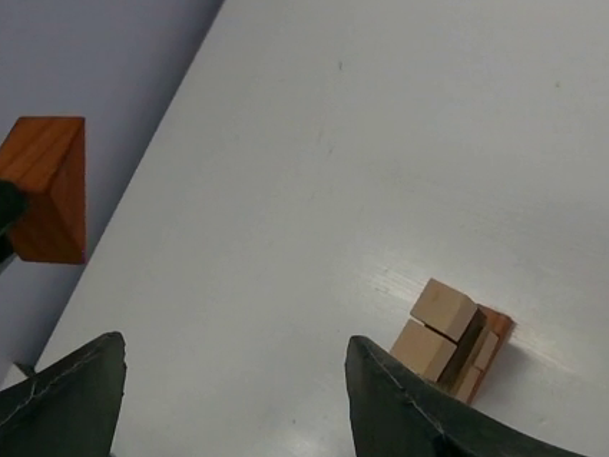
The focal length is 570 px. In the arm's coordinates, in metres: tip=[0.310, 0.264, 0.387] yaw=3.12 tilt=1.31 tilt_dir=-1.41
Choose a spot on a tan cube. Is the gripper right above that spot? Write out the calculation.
Tan cube: at (419, 348)
Spot straight below the gripper: (524, 449)
Gap right in the image ≈ -0.034 m
Gap up in the image ≈ 0.059 m
Image right, in the arm's axes = (cos(yaw), sin(yaw)) = (cos(3.12), sin(3.12)) = (-1.000, 0.022)
Image up, in the arm's axes = (-sin(yaw), cos(yaw)) = (-0.022, -1.000)
Move = gap right × image right + gap up × image up = -0.034 × (-1.000, 0.022) + 0.059 × (-0.022, -1.000) = (0.033, -0.060) m
Target = tip + move = (0.310, 0.264) + (0.033, -0.060) = (0.343, 0.204) m
Length of the move = √(0.033² + (-0.060)²) = 0.068 m
Lined up (within 0.02 m)? 0.068 ≥ 0.02, so no
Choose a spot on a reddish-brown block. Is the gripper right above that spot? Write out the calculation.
Reddish-brown block: at (39, 158)
Spot straight below the gripper: (524, 449)
Gap right in the image ≈ -0.078 m
Gap up in the image ≈ 0.079 m
Image right, in the arm's axes = (cos(yaw), sin(yaw)) = (cos(3.12), sin(3.12)) = (-1.000, 0.022)
Image up, in the arm's axes = (-sin(yaw), cos(yaw)) = (-0.022, -1.000)
Move = gap right × image right + gap up × image up = -0.078 × (-1.000, 0.022) + 0.079 × (-0.022, -1.000) = (0.076, -0.081) m
Target = tip + move = (0.310, 0.264) + (0.076, -0.081) = (0.386, 0.183) m
Length of the move = √(0.076² + (-0.081)²) = 0.111 m
Lined up (within 0.02 m)? 0.111 ≥ 0.02, so no
